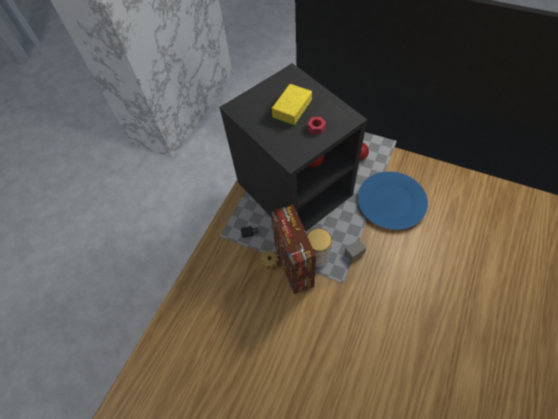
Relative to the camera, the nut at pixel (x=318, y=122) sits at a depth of 100.5 cm.
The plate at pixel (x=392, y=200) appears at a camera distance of 128.9 cm.
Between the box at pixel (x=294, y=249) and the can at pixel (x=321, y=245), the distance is 14.1 cm.
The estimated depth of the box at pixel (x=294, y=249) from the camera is 98.6 cm.
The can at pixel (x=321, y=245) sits 110.3 cm from the camera.
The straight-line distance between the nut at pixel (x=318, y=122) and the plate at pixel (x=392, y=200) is 43.0 cm.
